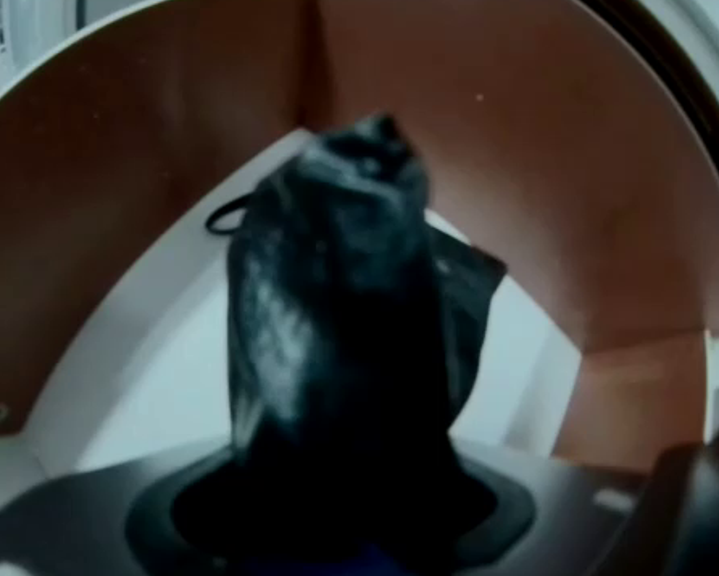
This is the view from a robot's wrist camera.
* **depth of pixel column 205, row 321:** 98 millimeters
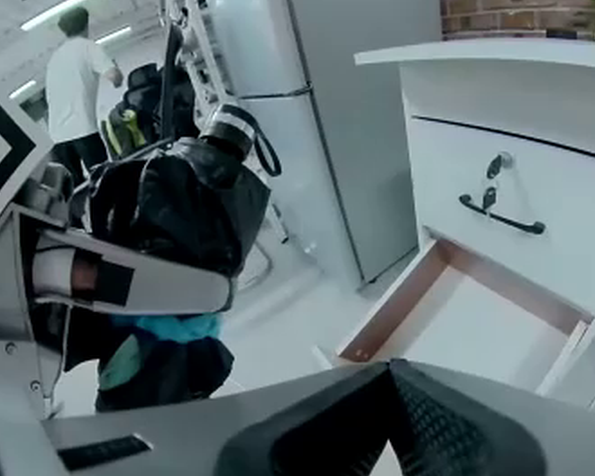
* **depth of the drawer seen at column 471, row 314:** 407 millimeters
